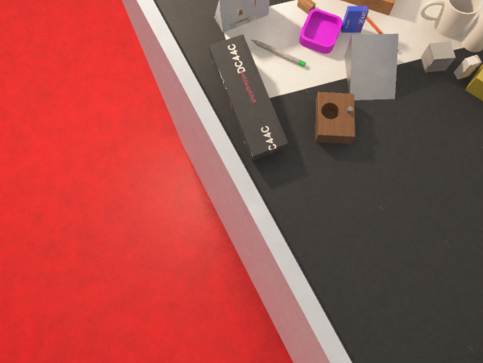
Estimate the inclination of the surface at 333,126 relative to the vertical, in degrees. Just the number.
90

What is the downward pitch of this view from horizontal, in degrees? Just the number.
73

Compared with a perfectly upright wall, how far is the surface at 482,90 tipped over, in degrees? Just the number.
0

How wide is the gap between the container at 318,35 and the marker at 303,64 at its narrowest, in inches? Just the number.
1.5

